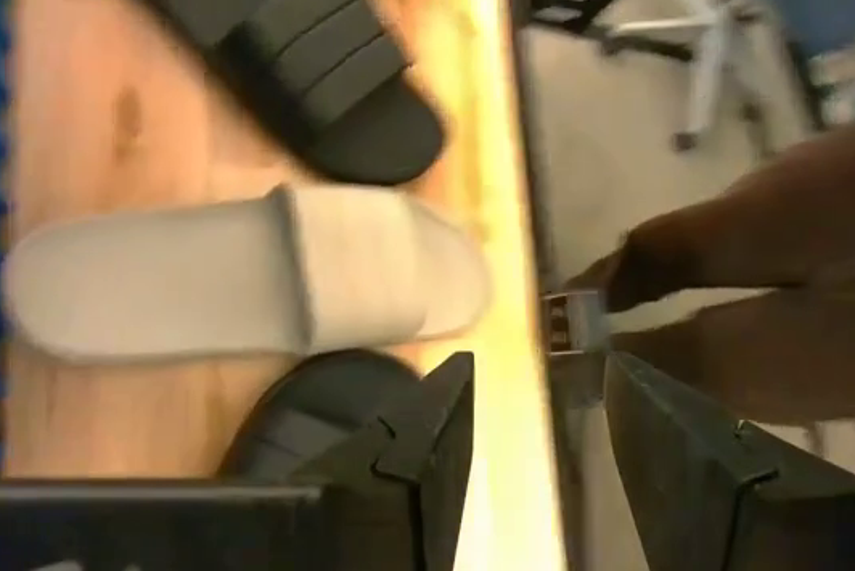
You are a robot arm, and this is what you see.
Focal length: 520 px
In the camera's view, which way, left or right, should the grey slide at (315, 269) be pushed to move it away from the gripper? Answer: Left.
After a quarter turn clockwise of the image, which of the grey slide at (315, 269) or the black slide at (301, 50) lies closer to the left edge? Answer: The grey slide.
